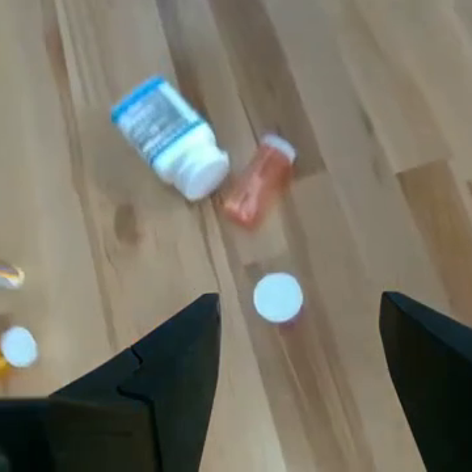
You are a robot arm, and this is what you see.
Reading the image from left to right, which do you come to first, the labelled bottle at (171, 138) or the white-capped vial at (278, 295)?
the labelled bottle
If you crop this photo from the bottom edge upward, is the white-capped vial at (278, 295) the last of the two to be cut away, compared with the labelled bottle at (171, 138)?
no
